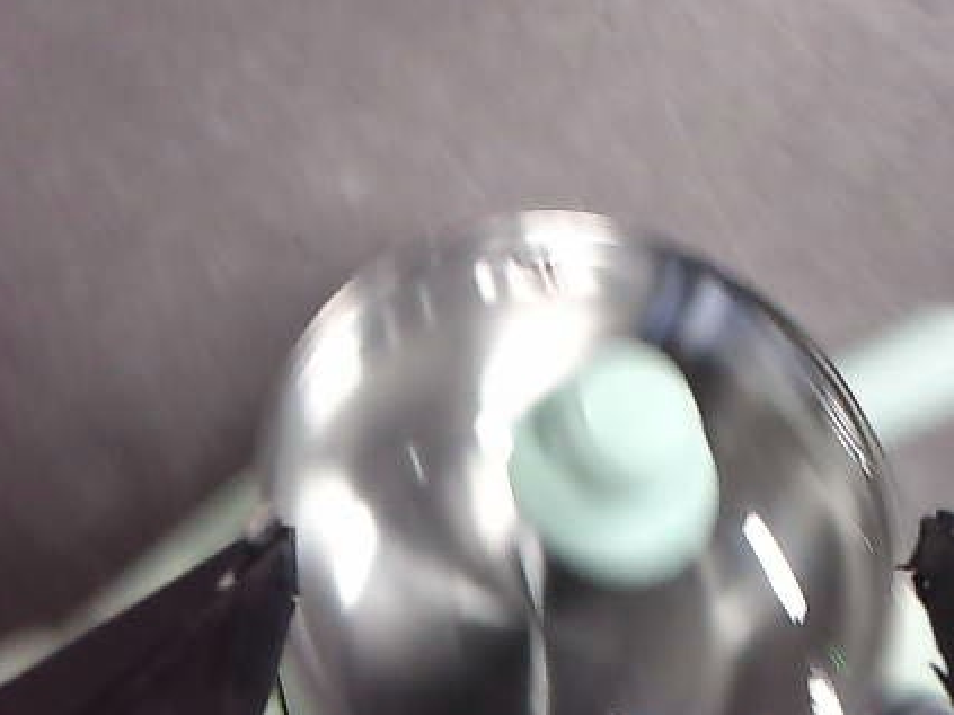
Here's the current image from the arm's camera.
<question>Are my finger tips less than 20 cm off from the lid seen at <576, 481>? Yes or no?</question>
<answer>yes</answer>
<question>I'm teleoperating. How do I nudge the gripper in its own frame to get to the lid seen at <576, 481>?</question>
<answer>0.8 cm left, then 4.4 cm down, then 9.1 cm forward</answer>
